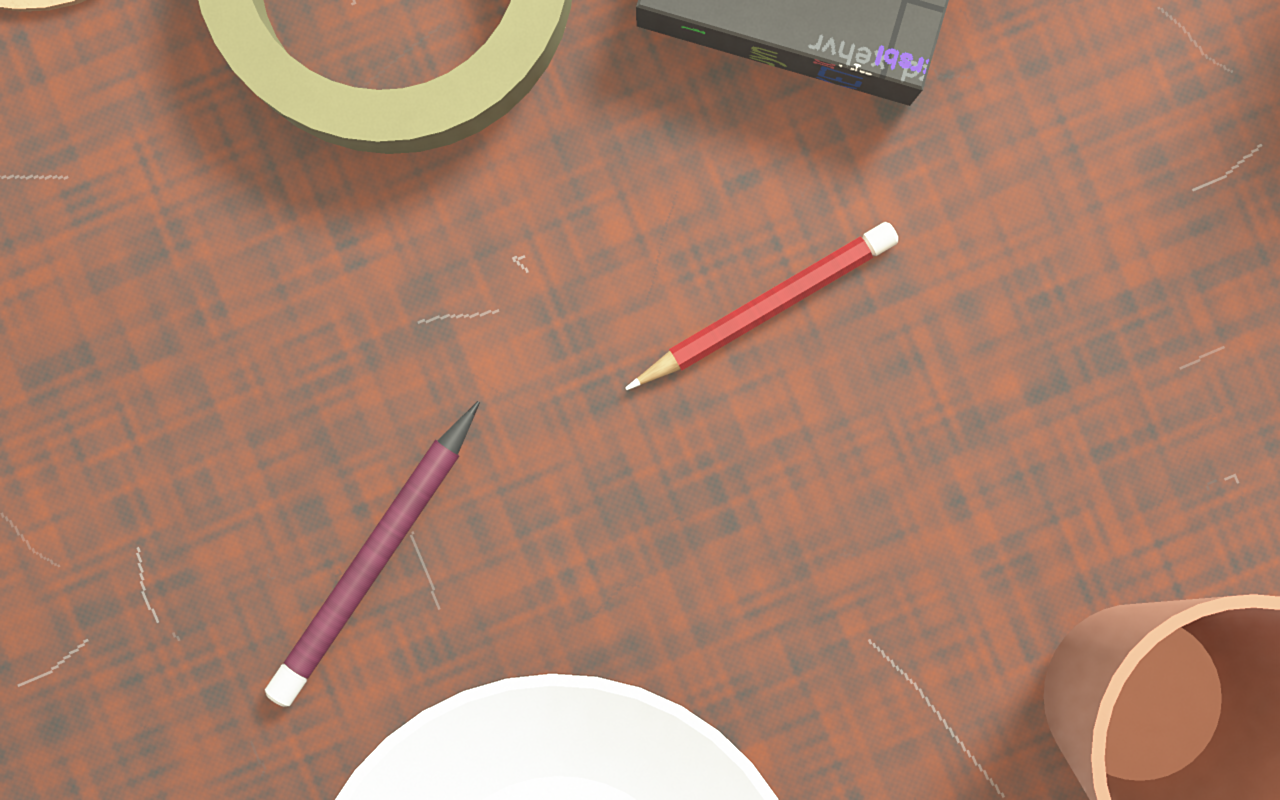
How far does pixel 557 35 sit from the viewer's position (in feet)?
1.81

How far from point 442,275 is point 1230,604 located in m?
0.24

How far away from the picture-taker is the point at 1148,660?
55.6cm

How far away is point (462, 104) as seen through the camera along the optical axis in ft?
1.77

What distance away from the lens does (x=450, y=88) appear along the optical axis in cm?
53.9

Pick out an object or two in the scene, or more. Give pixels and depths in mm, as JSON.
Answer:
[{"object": "pen", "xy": [369, 562], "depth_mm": 552}]

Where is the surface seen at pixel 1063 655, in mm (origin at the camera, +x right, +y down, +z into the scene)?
(116, 70, 540)

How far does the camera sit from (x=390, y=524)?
552mm

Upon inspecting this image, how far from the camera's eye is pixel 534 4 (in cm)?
53.9

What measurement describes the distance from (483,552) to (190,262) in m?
0.12

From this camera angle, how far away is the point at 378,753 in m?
0.54

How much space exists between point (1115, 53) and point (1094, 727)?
21.0 cm

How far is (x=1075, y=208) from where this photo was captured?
1.845 ft

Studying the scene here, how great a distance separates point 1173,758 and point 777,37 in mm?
231

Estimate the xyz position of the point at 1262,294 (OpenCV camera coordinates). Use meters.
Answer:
(0.178, -0.030, 0.562)
